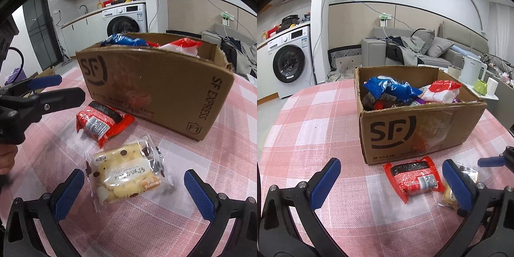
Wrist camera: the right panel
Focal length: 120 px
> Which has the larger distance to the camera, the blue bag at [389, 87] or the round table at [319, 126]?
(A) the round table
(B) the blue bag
A
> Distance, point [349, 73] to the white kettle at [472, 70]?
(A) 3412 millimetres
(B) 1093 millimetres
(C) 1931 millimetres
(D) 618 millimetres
C
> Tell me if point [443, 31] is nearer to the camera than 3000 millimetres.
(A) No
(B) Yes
B
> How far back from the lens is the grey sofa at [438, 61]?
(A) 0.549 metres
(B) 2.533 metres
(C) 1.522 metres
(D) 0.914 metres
C
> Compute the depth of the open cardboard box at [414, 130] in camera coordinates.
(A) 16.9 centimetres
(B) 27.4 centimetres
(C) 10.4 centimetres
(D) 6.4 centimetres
A
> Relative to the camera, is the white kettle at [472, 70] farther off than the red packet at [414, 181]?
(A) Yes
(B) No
A
